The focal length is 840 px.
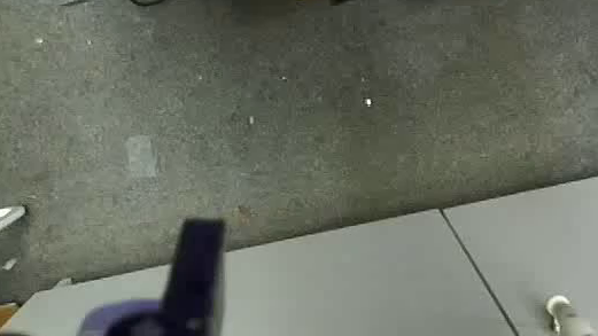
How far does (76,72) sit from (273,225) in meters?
0.353

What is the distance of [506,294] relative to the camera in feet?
2.535

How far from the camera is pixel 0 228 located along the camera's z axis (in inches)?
47.47

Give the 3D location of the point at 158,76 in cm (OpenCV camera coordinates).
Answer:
(-19.7, -12.9, 117.8)

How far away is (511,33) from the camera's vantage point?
115.2 cm

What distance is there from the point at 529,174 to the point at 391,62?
0.247 metres

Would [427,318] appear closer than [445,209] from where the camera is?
Yes

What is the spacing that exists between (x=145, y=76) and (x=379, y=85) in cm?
32.7

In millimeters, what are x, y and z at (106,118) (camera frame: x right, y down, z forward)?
(-274, -70, 1189)

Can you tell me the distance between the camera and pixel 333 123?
1.178 metres

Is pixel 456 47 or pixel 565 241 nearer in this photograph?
pixel 565 241

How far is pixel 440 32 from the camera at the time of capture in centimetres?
115.5

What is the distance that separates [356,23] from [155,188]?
366 mm

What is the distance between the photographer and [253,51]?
116.8cm

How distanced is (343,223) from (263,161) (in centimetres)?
14.4

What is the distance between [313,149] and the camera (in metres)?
1.183

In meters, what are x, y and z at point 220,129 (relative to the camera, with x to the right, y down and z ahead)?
(-0.111, -0.055, 1.184)

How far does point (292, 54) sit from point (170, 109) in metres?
0.188

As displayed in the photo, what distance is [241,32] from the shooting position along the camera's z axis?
3.822 feet

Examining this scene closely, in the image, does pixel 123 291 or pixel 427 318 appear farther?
pixel 123 291

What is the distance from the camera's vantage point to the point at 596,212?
940 millimetres
